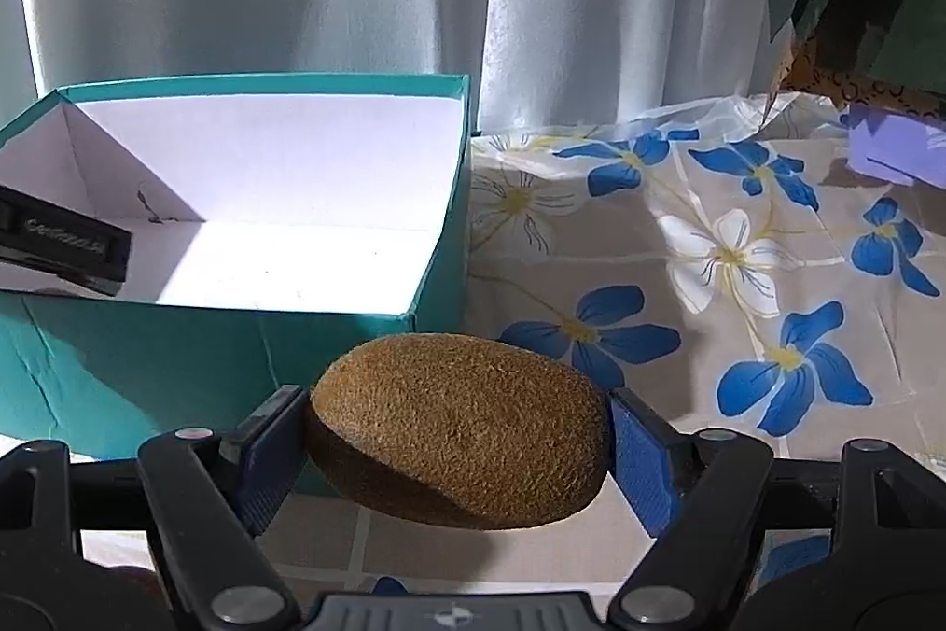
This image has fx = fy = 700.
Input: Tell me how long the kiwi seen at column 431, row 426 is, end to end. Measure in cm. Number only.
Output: 5.6
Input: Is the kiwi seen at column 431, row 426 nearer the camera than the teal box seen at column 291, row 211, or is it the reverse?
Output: kiwi
